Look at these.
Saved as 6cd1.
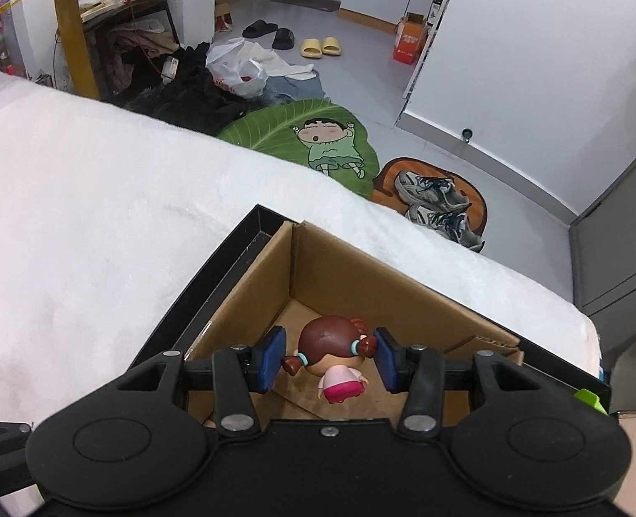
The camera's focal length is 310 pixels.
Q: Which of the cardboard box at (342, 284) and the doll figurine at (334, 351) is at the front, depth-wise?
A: It looks like the doll figurine is nearer.
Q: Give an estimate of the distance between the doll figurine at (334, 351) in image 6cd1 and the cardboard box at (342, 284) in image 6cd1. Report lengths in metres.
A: Roughly 0.067 metres.
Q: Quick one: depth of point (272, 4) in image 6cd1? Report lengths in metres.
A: Somewhere near 1.898 metres.
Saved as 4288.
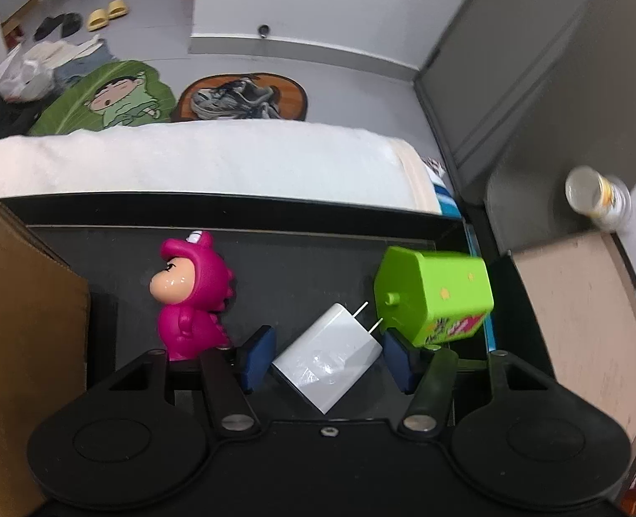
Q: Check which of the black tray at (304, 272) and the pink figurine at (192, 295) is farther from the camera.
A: That's the black tray.
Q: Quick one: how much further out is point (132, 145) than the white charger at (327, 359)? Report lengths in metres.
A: That's about 0.050 metres.
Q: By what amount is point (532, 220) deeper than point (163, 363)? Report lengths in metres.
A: Point (532, 220) is farther by 0.261 metres.
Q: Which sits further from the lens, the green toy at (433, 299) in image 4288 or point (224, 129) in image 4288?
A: I think point (224, 129) in image 4288.
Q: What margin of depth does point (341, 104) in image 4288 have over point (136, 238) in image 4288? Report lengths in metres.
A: Something like 0.820 metres.
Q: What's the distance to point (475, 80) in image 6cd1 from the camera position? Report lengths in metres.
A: Point (475, 80) in image 6cd1 sits about 0.901 metres away.
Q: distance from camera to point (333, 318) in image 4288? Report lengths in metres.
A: Close to 0.157 metres.
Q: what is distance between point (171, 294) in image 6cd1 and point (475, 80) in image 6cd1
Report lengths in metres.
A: roughly 1.183 metres
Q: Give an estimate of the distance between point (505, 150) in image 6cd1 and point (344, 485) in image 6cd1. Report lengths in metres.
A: ~1.359 metres
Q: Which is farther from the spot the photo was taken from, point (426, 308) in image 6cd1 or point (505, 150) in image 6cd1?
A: Point (505, 150) in image 6cd1 is the farther one.
